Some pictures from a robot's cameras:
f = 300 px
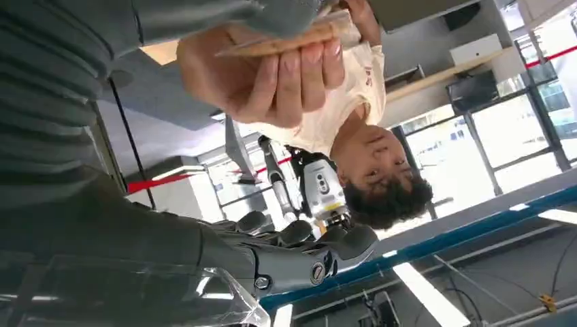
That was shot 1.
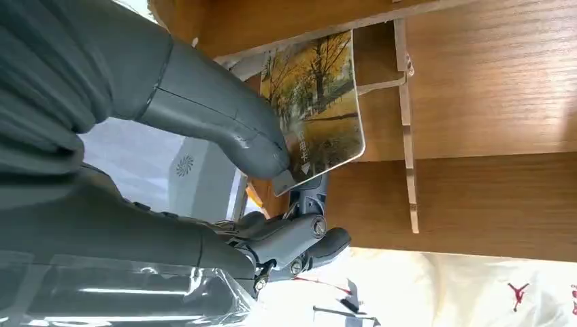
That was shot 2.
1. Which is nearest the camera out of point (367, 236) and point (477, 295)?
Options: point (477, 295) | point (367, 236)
point (367, 236)
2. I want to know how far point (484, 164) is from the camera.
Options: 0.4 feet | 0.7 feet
0.7 feet
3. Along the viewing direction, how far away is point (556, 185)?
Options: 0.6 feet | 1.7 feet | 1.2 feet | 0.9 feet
0.6 feet
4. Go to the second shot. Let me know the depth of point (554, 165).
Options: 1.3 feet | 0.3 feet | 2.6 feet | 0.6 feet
0.6 feet
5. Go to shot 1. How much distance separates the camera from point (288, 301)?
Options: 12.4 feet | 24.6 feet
12.4 feet
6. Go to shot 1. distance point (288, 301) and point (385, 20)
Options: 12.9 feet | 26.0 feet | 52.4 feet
12.9 feet
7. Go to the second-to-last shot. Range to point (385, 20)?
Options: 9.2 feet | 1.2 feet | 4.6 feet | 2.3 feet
1.2 feet
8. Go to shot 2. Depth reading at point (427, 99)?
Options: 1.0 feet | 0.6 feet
0.6 feet
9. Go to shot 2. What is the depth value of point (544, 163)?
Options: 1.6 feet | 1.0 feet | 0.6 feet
0.6 feet
